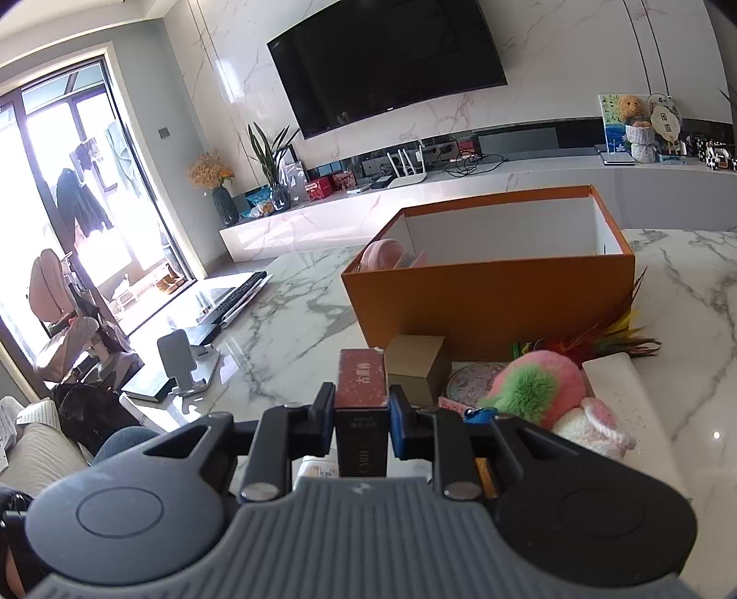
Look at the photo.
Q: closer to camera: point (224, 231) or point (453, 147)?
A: Point (453, 147), it seems.
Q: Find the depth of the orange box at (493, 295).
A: The orange box at (493, 295) sits about 0.30 metres away.
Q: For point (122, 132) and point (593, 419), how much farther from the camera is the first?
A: About 1.87 metres.
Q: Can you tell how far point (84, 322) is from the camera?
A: Estimated at 1.34 metres.
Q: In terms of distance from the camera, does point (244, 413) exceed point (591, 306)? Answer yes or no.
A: yes
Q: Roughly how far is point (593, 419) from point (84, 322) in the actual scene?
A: Straight line: 1.96 metres.
